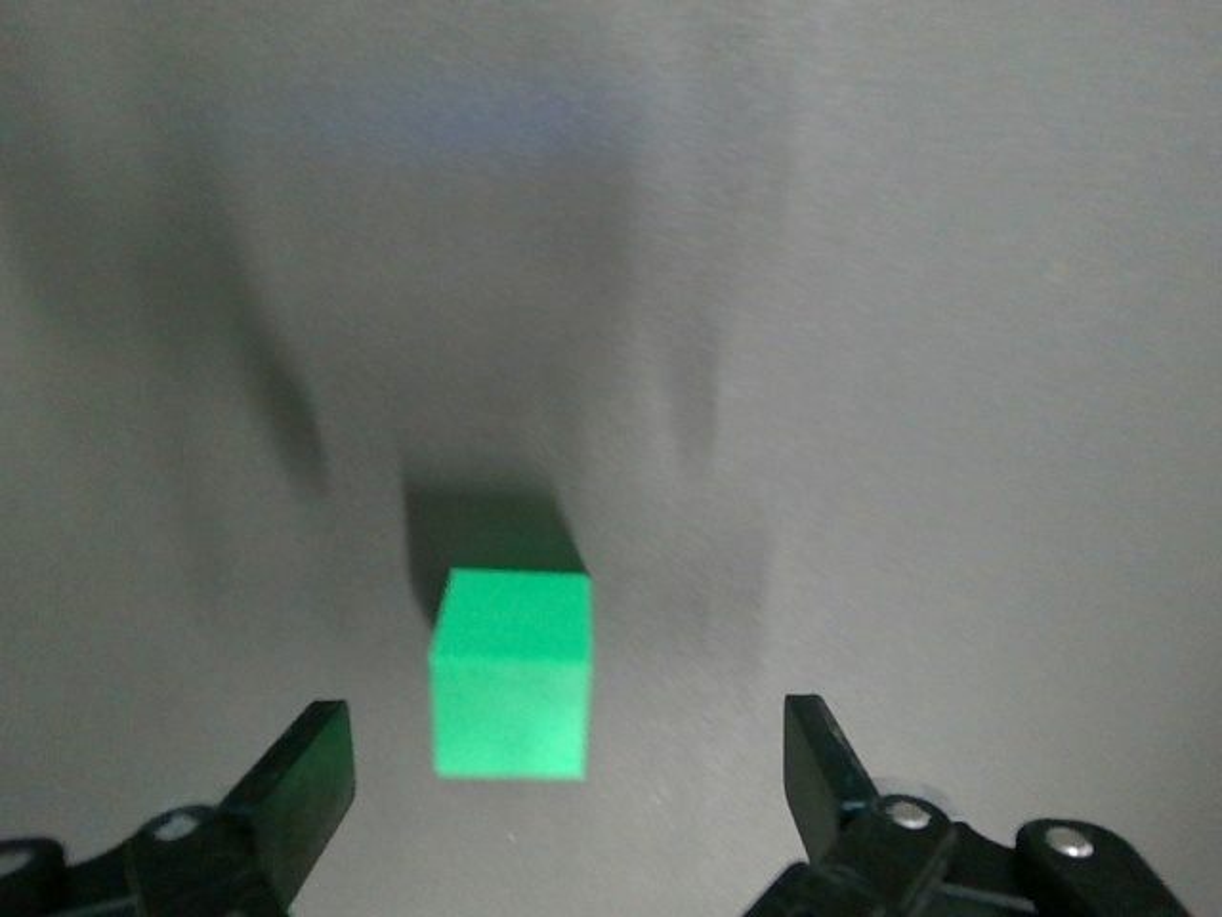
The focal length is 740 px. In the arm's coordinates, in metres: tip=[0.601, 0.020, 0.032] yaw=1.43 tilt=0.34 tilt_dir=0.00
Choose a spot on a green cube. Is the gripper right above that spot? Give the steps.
Green cube: at (510, 658)
Where the gripper would land: (570, 728)
Gap right in the picture ≈ -0.013 m
Gap up in the picture ≈ 0.019 m
Picture right, in the arm's axes = (cos(yaw), sin(yaw)) = (cos(1.43), sin(1.43)) = (0.140, 0.990)
Picture up, in the arm's axes = (-sin(yaw), cos(yaw)) = (-0.990, 0.140)
Move = gap right × picture right + gap up × picture up = -0.013 × (0.140, 0.990) + 0.019 × (-0.990, 0.140) = (-0.021, -0.010) m
Goal = tip + move = (0.601, 0.020) + (-0.021, -0.010) = (0.580, 0.010) m
Length of the move = √((-0.021)² + (-0.010)²) = 0.023 m
Lined up (within 0.02 m)? 0.023 ≥ 0.02, so no
